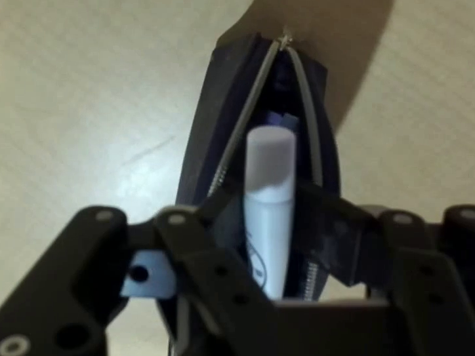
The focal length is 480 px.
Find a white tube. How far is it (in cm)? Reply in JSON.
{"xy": [270, 175], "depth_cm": 15.0}
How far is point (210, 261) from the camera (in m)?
0.100
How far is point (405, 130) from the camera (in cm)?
26.4
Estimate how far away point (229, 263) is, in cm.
10.0
